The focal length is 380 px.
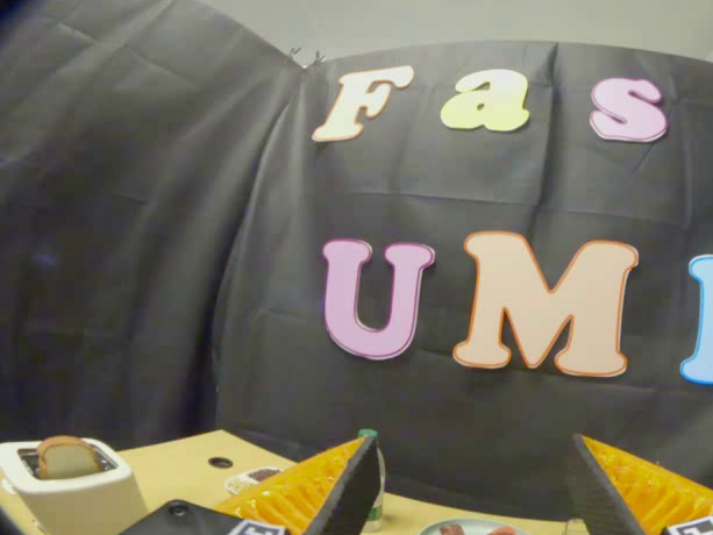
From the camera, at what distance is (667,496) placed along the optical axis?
0.197 ft

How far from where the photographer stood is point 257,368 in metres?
0.979

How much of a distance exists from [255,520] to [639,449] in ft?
2.595

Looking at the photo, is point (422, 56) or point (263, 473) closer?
point (263, 473)

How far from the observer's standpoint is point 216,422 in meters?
0.994

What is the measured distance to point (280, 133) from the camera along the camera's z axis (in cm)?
116.2

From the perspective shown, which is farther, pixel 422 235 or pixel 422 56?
pixel 422 56

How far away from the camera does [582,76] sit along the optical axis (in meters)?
0.758

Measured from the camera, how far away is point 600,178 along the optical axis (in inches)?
26.60

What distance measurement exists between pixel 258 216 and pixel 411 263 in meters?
0.512

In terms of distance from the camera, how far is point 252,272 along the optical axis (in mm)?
1042

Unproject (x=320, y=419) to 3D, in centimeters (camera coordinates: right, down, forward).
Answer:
(-11.0, 41.1, 86.3)

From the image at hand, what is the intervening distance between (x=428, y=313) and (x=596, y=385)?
38.6cm

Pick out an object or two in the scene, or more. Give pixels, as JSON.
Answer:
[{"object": "green cap", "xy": [368, 434]}]

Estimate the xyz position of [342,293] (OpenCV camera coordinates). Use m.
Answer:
(-0.034, 0.069, 0.895)

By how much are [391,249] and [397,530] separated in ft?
2.158

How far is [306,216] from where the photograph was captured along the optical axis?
1.012 metres

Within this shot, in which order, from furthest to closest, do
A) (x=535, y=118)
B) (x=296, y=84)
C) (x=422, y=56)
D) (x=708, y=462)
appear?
1. (x=296, y=84)
2. (x=422, y=56)
3. (x=535, y=118)
4. (x=708, y=462)
